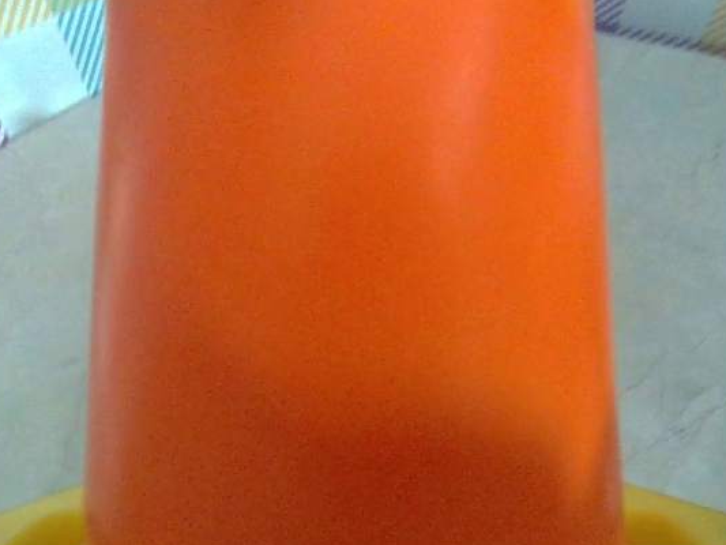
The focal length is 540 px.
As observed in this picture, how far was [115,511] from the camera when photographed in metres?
0.052

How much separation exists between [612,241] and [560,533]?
355 millimetres

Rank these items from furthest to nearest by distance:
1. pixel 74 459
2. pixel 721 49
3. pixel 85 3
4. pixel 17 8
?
pixel 721 49 → pixel 85 3 → pixel 17 8 → pixel 74 459

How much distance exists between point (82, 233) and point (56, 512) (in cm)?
36.7

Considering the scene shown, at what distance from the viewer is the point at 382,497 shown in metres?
0.049

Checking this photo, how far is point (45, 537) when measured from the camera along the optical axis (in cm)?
6.5

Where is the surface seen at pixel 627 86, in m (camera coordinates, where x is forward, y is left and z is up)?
(0.512, -0.250, 0.176)

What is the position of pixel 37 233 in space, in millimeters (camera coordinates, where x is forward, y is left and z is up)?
(390, 243, 29)

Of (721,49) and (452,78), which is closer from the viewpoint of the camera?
(452,78)

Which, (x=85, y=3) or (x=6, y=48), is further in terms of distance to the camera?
(x=85, y=3)

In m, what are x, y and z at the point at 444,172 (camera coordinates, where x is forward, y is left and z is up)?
(0.051, -0.008, 0.009)

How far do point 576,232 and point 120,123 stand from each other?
0.049 metres

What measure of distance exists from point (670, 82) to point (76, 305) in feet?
1.800

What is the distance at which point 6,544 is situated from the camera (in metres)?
0.060

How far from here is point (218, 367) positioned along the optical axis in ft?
0.164

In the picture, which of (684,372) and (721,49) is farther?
(721,49)

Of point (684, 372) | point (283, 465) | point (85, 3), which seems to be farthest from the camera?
point (85, 3)

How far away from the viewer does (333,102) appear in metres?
0.051

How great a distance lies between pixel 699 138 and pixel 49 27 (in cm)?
57.5

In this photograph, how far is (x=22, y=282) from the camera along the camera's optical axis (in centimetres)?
35.5

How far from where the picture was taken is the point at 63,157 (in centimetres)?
45.7

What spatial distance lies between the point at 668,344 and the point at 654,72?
0.340 metres

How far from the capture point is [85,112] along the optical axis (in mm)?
508
